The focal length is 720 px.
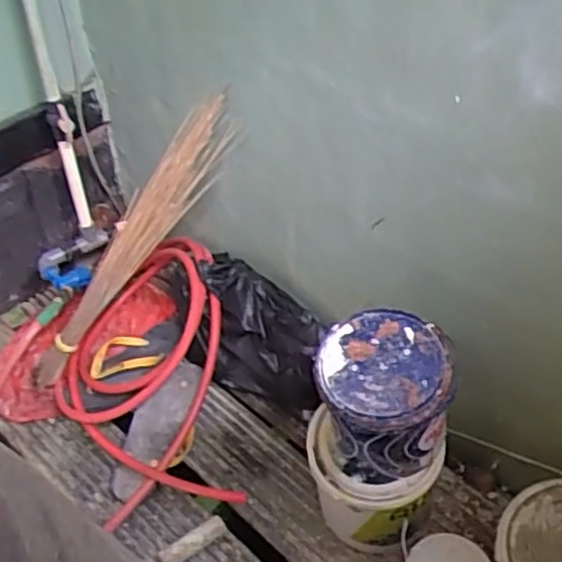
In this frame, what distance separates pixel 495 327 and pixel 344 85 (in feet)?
1.179

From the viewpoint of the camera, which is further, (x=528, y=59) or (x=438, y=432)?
(x=438, y=432)

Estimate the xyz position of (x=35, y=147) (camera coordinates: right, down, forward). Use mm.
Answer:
(-401, -218, 1168)

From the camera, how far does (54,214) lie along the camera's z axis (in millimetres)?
1298

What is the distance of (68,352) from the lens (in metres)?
1.205

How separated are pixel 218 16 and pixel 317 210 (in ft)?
1.007

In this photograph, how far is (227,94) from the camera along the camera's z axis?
101.6 centimetres

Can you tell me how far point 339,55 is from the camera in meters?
0.846

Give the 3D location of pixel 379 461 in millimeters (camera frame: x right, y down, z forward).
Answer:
(127, 232, 927)

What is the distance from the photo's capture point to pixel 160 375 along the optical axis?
1191mm

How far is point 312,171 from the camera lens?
3.327 ft

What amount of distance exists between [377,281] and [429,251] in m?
0.112

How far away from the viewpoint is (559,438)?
94.8 centimetres

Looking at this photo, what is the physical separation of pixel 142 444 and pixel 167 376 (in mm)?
118

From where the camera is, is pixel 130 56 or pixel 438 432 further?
pixel 130 56

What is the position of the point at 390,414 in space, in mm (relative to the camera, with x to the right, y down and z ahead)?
(120, 147, 793)

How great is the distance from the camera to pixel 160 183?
1.072m

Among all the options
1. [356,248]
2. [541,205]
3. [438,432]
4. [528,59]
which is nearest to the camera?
[528,59]

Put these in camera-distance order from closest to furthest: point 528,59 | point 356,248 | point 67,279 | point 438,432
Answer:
point 528,59 → point 438,432 → point 356,248 → point 67,279

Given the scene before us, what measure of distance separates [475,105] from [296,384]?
0.560 meters

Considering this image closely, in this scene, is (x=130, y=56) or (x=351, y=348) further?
(x=130, y=56)

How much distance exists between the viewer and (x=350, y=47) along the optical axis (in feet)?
2.721

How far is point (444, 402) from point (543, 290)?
182mm
